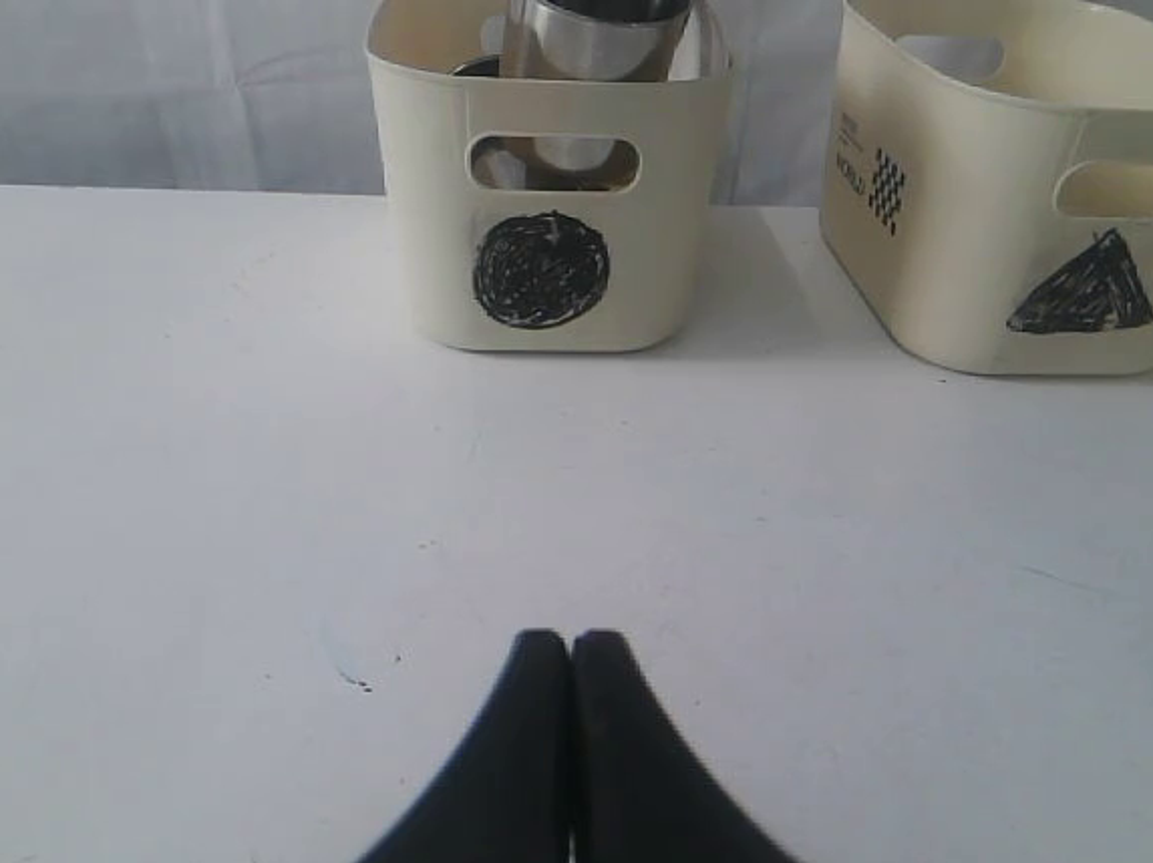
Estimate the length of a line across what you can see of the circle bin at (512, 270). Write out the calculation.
Physical span ≈ 15.4 cm
Edge pixels: (387, 176), (713, 176)
Span in the image = 713 - 387 = 326 px
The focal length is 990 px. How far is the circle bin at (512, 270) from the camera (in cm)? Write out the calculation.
Depth = focal length * physical span / span in the image = 990 * 15.4 / 326 = 46.8 cm
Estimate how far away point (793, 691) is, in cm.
33.5
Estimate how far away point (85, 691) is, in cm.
32.4
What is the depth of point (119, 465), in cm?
42.7
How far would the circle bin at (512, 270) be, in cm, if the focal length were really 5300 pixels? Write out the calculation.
Depth = focal length * physical span / span in the image = 5300 * 15.4 / 326 = 250.4 cm
